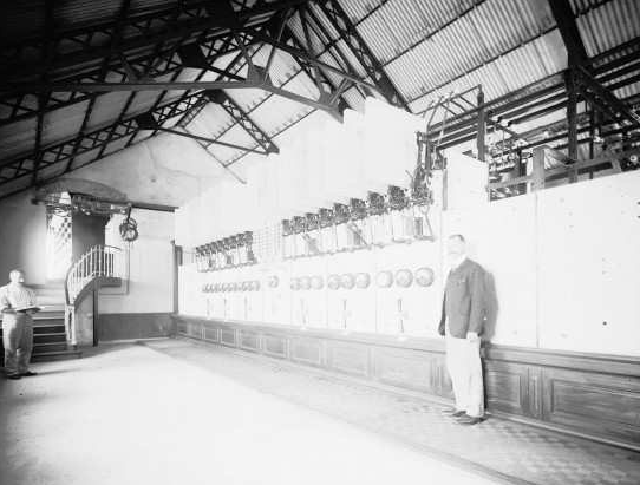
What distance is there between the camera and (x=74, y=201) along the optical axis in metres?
14.0

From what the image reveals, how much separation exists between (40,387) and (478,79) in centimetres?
1048

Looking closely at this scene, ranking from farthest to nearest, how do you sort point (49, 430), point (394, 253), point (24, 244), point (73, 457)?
point (24, 244), point (394, 253), point (49, 430), point (73, 457)

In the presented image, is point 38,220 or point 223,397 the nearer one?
point 223,397

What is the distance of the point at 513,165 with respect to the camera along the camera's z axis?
793 centimetres

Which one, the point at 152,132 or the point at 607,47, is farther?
the point at 152,132

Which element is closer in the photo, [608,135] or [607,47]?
[608,135]

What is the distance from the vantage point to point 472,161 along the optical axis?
16.7 feet

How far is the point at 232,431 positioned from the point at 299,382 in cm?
211

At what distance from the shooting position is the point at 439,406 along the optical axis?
15.8 feet

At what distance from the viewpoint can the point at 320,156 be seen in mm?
5966

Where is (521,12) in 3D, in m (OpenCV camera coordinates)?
(4.00, -4.58, 8.15)

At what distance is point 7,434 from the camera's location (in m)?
4.38

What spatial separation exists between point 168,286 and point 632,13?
46.8ft

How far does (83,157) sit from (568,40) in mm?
14149

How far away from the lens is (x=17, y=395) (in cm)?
605

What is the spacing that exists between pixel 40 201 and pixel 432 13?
43.4 ft

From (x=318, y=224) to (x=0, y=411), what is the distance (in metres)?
4.80

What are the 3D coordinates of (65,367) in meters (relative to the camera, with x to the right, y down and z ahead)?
(-5.00, 2.46, 8.29)

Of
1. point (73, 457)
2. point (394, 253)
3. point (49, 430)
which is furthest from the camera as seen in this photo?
point (394, 253)

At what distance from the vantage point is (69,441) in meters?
4.09

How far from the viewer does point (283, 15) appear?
1024 cm

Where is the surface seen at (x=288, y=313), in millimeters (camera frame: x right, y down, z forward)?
(-569, 1290, 7641)
